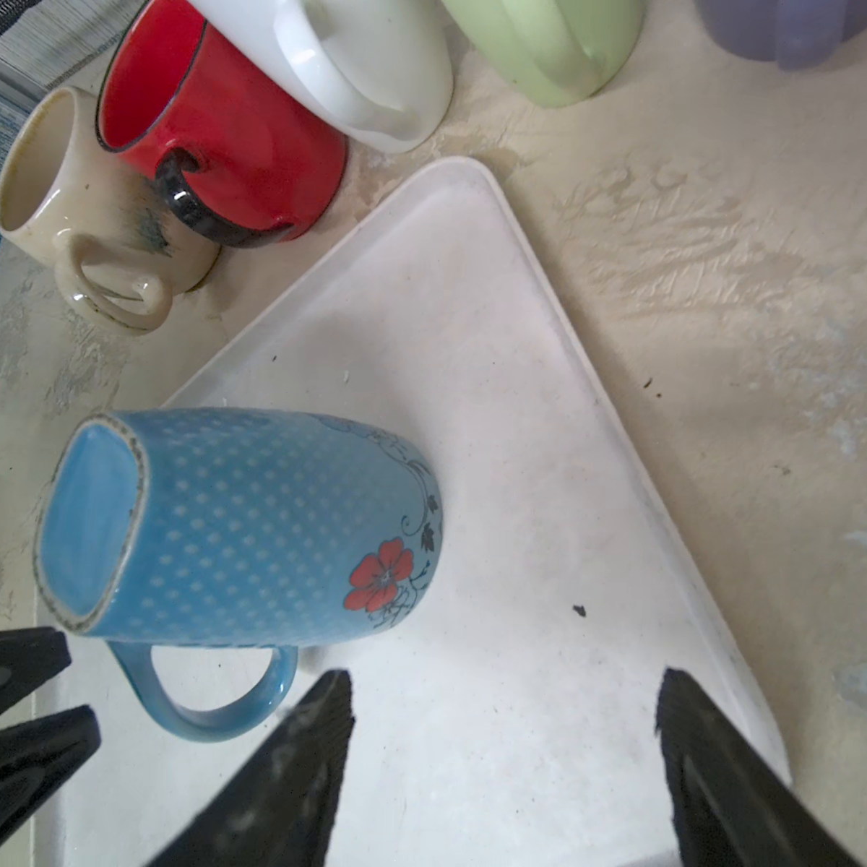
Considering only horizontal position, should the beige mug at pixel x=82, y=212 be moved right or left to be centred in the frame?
right
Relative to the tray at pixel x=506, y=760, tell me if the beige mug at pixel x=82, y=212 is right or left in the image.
left
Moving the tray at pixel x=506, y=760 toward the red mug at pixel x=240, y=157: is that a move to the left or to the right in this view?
left
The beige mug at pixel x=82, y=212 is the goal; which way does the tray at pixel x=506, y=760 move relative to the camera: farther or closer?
farther
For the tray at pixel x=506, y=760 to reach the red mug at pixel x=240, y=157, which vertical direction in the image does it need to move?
up
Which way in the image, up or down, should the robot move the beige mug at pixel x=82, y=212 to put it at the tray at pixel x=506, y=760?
down
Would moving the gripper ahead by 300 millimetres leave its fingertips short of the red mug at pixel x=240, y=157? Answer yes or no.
no
